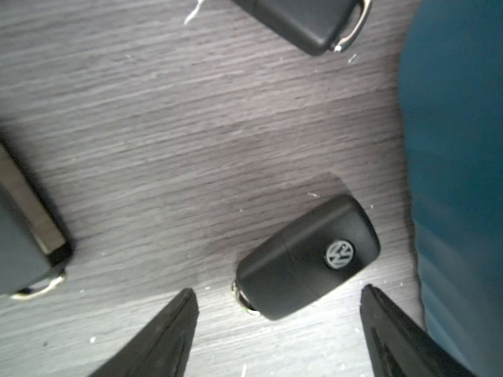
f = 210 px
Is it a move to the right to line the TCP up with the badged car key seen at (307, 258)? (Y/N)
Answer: Y
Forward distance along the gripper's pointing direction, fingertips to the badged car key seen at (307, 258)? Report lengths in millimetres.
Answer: 5
